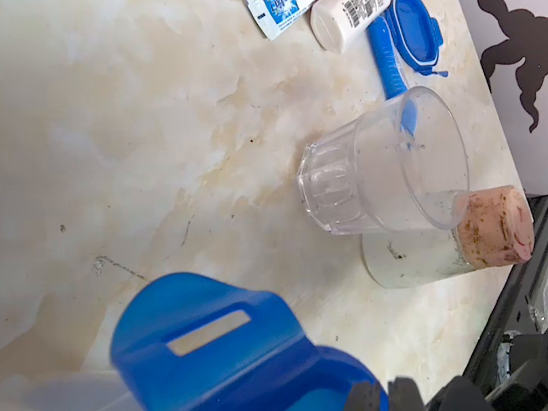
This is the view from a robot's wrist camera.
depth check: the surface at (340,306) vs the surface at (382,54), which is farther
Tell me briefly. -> The surface at (382,54), I'd say.
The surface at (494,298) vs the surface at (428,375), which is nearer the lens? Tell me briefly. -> The surface at (428,375) is closer.
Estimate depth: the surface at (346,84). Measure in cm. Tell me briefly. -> Roughly 36.5 cm from the viewpoint.
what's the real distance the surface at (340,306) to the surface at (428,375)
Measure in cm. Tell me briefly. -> About 11.8 cm apart.
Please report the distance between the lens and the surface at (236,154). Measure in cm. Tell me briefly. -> 28.3 cm or so.
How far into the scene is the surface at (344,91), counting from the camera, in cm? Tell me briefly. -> It's roughly 36.2 cm from the lens.
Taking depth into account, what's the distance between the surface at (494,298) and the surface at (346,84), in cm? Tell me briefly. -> That's roughly 29.0 cm.
